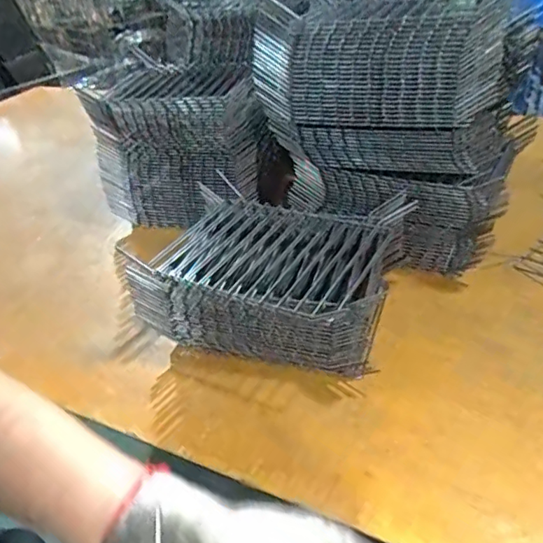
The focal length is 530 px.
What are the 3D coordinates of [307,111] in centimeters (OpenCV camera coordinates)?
(4.9, -21.7, 71.9)

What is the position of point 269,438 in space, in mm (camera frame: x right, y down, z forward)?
(-2, 179, 569)

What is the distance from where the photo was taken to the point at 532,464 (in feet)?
1.699

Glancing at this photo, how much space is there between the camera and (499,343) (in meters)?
0.651

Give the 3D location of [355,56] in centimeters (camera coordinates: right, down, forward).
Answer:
(10.8, -27.5, 67.7)

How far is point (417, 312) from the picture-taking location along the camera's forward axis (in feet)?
2.370

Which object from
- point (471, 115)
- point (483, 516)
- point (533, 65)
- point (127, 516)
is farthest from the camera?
point (533, 65)

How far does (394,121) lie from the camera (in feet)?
2.260

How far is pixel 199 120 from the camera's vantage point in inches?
33.87

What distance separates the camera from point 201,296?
2.026ft

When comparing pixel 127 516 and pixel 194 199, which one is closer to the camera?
pixel 127 516

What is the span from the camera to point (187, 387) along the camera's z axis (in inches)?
25.02

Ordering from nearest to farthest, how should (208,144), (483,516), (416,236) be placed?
(483,516) → (416,236) → (208,144)

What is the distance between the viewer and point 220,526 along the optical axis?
0.236m

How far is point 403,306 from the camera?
28.83 inches

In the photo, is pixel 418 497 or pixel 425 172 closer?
pixel 418 497

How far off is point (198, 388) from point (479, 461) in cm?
31.7

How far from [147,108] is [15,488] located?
2.349ft

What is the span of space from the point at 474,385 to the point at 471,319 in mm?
114

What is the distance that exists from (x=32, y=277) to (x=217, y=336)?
51.6cm

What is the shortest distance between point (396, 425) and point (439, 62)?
16.71 inches

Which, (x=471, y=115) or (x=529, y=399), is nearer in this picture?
(x=529, y=399)

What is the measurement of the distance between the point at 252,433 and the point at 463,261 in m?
0.385
